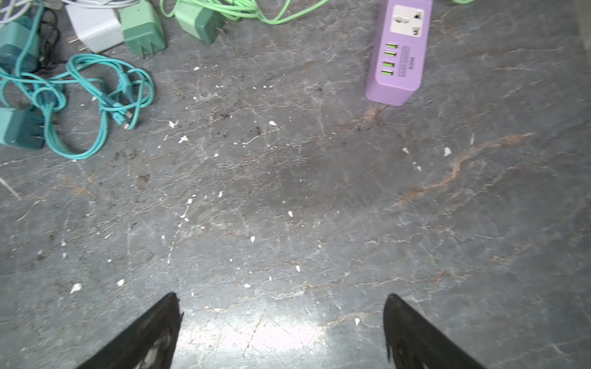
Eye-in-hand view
Prompt: hey, could you tell me where the purple power strip is compared to the gripper's fingertips? i'd like x, y, z in millimetres, with the camera's axes being x right, y down, z forward.
Response: (121, -159, 128)

